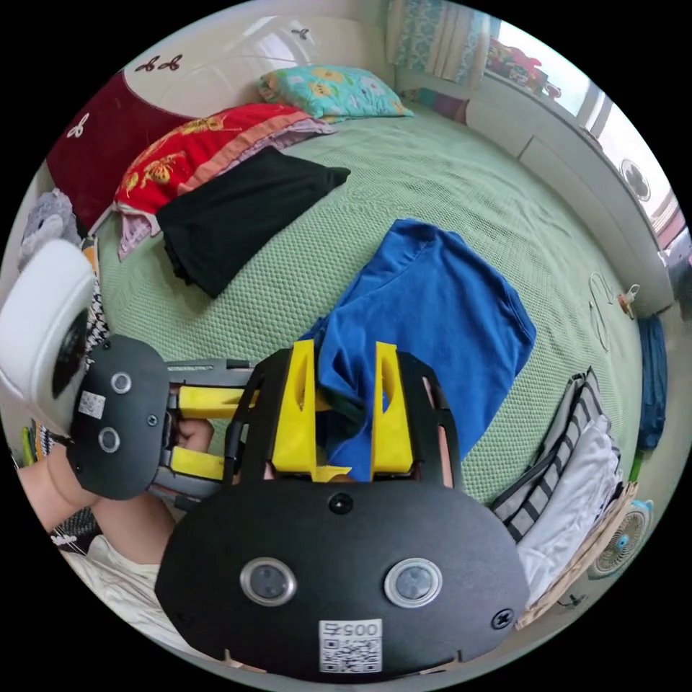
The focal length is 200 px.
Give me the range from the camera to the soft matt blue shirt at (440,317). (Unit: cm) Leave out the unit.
19.3
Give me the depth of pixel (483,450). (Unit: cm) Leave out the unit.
17.9
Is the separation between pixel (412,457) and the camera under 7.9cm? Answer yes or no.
yes
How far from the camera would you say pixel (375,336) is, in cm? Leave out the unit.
18.4
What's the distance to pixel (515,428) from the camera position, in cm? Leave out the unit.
18.5
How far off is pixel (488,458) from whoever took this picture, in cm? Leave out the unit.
17.6
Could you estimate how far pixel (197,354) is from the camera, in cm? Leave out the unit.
20.0
